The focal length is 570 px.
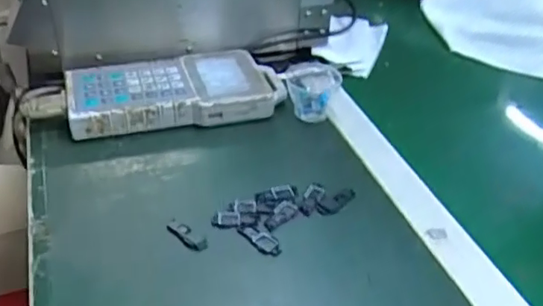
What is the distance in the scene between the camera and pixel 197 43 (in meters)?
0.680

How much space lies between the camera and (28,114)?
55.3 centimetres

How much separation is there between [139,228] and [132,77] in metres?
0.204

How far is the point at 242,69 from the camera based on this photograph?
62.7 cm

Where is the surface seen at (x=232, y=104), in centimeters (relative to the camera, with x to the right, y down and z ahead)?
(-4.0, -4.9, 57.9)

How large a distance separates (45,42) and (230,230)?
36.6 cm

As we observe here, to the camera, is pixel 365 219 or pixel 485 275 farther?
pixel 365 219

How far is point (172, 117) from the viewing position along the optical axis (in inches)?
22.33

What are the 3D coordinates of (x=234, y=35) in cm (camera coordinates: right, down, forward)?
(-4.5, -14.3, 69.2)

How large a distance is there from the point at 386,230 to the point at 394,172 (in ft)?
0.219

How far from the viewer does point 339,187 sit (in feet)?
1.675

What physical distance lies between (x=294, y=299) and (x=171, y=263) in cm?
9.9

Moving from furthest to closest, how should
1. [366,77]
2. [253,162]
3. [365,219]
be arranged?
[366,77], [253,162], [365,219]

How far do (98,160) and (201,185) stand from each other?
10.4 centimetres

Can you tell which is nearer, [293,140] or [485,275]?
[485,275]

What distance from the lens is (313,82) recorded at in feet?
2.216

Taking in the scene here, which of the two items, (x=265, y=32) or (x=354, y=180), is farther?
(x=265, y=32)

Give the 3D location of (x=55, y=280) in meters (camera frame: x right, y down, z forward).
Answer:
(-0.157, 0.093, 0.415)

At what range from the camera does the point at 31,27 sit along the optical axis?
2.128 feet

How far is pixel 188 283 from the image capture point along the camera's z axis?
41.8 centimetres

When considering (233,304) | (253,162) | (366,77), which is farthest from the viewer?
(366,77)

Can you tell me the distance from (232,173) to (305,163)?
0.235 ft

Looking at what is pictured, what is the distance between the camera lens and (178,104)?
562 mm
